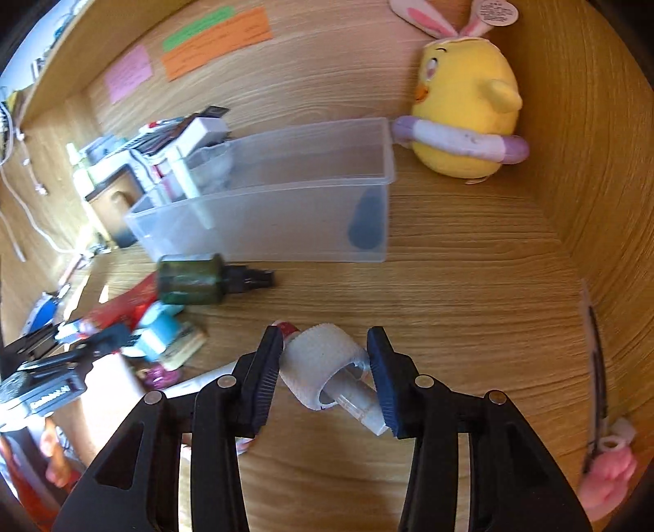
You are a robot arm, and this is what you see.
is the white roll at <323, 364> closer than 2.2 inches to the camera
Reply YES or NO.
NO.
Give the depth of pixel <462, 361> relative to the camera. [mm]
About 127 millimetres.
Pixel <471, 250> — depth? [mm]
About 184 millimetres.
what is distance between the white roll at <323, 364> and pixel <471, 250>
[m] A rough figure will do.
About 0.16 metres.
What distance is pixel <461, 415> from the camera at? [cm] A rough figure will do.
About 6 centimetres.
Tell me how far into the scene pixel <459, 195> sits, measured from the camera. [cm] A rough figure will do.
About 24 centimetres.
